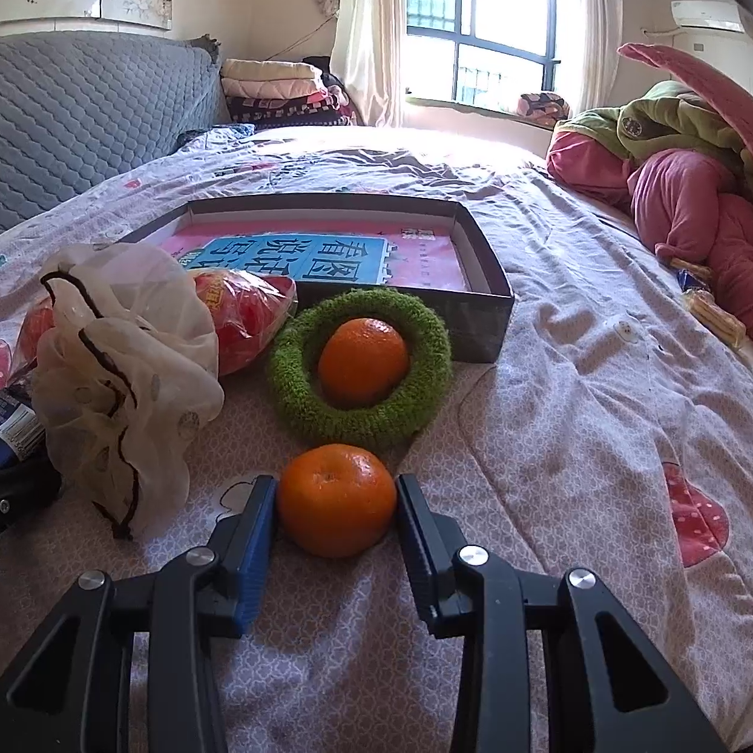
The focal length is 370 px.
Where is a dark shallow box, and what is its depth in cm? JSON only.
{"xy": [478, 314], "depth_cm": 17.0}
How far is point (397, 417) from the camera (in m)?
0.135
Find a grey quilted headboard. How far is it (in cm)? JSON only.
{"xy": [108, 109], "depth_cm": 70.2}
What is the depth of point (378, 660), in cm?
8.7
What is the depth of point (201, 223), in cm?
37.5
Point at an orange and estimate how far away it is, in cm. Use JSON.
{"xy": [336, 491], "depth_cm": 10.3}
